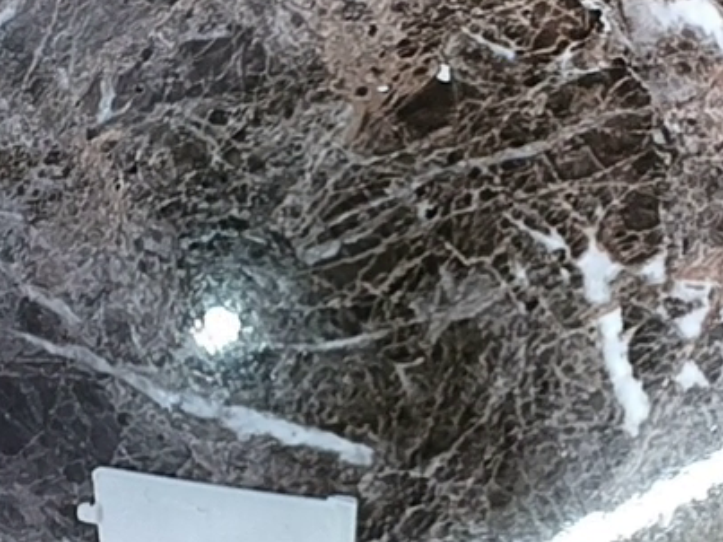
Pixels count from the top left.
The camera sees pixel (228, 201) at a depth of 0.12 metres.
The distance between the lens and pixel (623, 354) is 0.11 metres.
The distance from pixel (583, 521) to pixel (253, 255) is 0.09 metres.
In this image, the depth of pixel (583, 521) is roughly 0.11 metres.
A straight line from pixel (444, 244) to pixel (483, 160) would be 0.02 metres long.
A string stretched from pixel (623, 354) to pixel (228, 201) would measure 0.08 metres.
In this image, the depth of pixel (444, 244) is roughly 0.11 metres.
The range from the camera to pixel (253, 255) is 0.12 metres.
